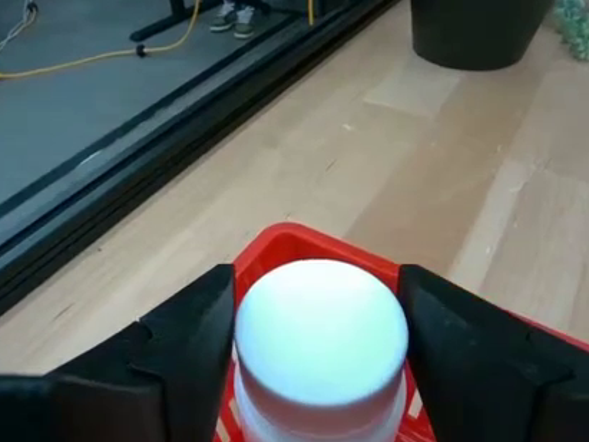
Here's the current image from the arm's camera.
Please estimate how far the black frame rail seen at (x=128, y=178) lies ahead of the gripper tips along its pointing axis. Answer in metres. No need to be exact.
Roughly 0.12 m.

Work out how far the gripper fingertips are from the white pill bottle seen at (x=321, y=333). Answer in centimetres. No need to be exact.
Around 2 cm, I'd say.

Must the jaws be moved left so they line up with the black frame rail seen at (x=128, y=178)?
yep

